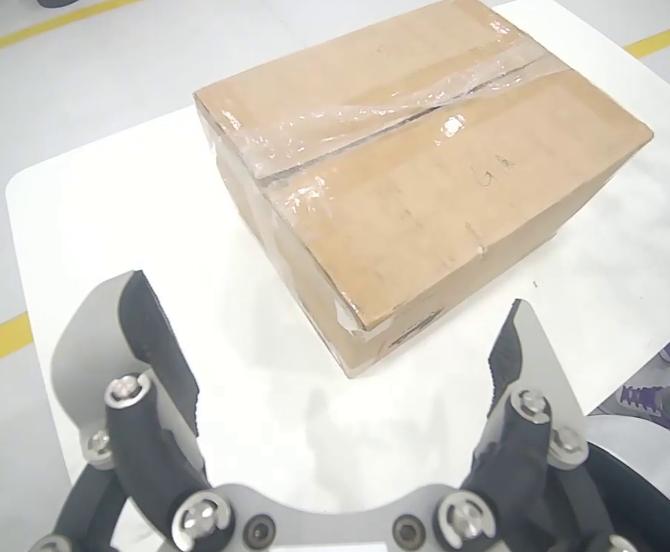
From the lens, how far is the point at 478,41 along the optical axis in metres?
0.318

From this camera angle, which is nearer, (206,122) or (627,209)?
(206,122)

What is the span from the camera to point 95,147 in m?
0.473

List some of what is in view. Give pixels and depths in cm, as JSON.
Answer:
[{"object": "box", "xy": [414, 173], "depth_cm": 24.9}]

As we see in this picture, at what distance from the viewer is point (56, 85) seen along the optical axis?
142.5 centimetres

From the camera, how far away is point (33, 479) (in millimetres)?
810

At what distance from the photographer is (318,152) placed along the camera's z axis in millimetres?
254

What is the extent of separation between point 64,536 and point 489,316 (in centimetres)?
38.3

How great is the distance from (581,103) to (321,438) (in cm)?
36.9

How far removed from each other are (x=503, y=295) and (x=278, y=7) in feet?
6.245

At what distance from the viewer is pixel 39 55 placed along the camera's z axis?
150.5 centimetres

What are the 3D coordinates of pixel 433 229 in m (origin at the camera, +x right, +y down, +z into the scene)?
(0.064, -0.030, 0.229)

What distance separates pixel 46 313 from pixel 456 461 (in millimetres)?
437

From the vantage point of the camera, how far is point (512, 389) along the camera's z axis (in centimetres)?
8.9

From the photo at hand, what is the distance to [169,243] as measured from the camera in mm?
410

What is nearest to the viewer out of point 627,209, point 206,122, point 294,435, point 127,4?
point 206,122

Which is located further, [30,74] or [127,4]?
[127,4]

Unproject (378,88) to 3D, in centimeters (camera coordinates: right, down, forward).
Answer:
(3.5, -15.1, 28.7)
